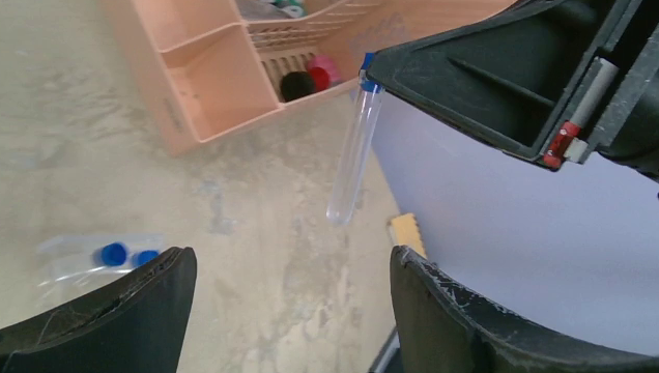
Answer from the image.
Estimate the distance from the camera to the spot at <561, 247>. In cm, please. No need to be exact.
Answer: 65 cm
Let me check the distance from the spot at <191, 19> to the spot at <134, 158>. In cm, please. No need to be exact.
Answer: 14 cm
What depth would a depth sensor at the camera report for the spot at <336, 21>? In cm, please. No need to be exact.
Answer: 55 cm
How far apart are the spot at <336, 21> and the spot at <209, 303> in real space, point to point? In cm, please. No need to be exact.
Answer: 37 cm
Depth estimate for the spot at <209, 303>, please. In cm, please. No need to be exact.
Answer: 39 cm
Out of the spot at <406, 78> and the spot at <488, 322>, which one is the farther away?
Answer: the spot at <406, 78>
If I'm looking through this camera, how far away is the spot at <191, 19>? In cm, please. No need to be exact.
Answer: 41 cm
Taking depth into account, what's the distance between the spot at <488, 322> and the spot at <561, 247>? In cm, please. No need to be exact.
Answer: 64 cm
